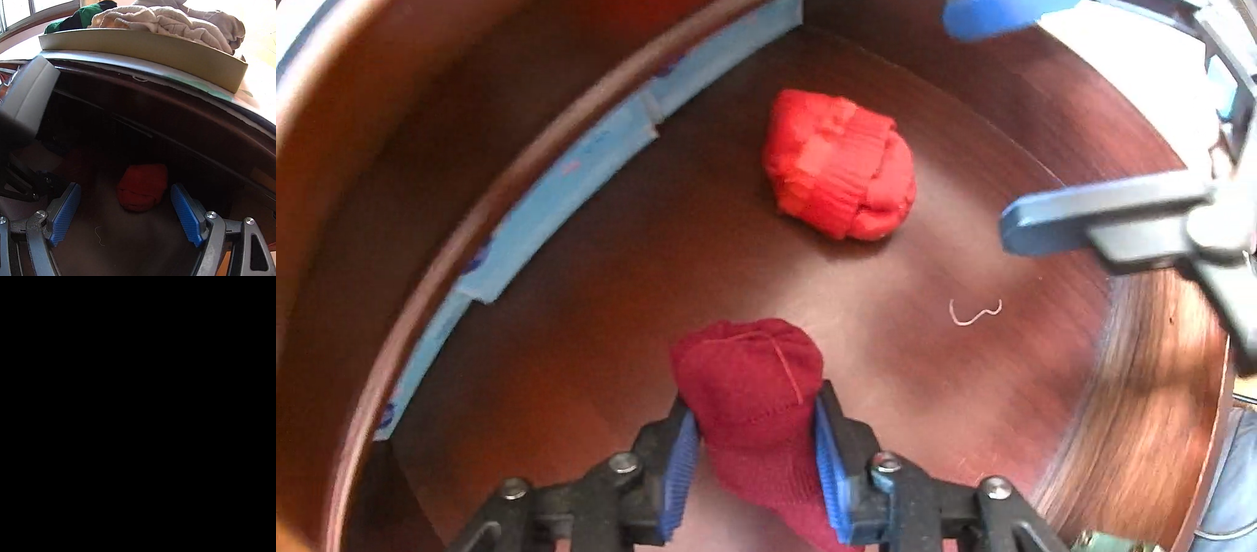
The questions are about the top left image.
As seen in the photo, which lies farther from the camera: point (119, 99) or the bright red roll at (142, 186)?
the bright red roll at (142, 186)
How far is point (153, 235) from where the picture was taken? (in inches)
about 5.6 in
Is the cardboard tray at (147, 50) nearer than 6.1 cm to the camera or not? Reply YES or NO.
NO
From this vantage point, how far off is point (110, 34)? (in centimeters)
about 11.7 cm
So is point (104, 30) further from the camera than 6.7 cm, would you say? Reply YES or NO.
YES
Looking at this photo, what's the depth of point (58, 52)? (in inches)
about 5.7 in
